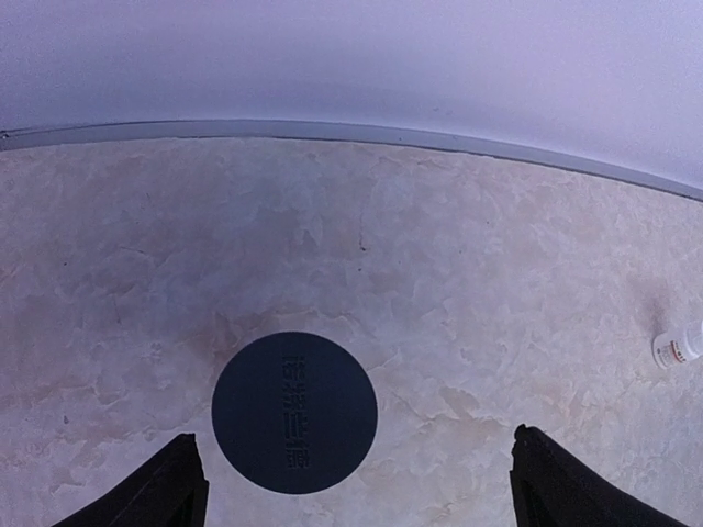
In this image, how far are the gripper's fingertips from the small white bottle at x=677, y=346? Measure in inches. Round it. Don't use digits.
twelve inches
